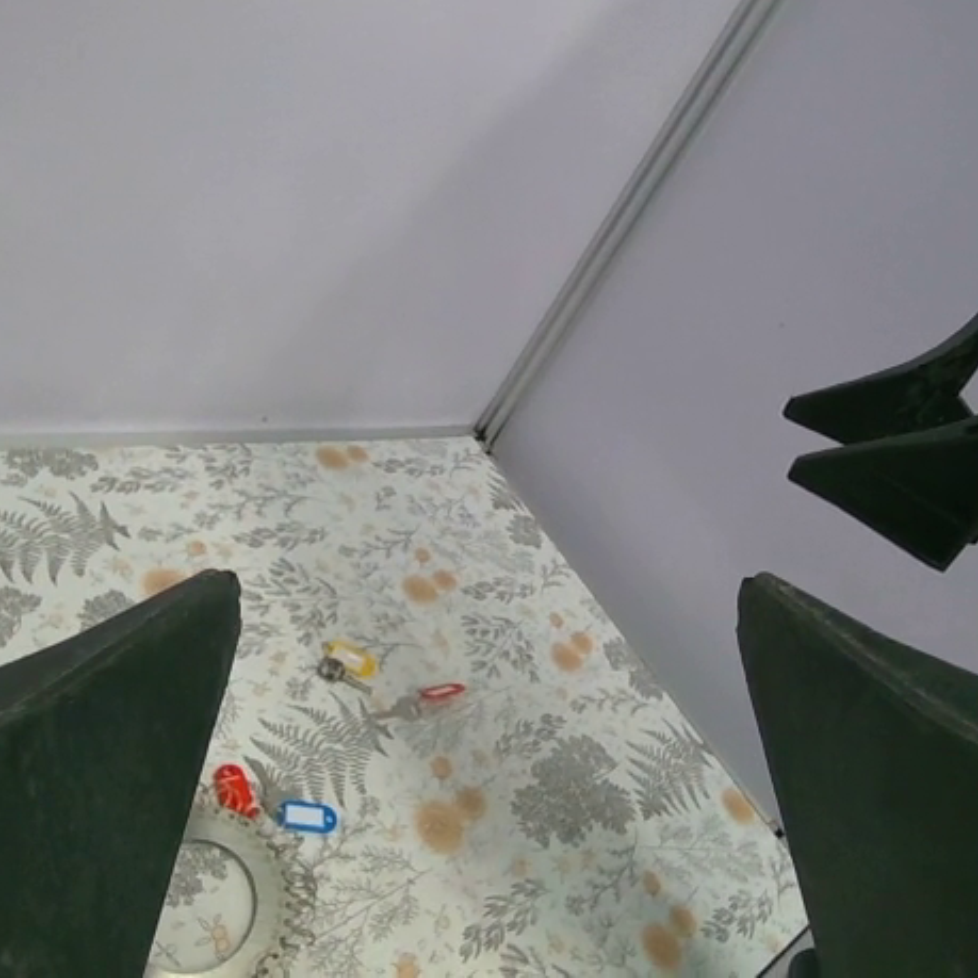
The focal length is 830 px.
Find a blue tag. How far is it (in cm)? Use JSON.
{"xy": [301, 817], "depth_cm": 63.3}
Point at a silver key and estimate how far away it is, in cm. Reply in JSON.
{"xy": [331, 670], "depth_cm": 75.1}
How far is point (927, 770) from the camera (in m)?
0.084
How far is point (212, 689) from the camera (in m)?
0.136
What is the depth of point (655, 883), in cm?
75.7
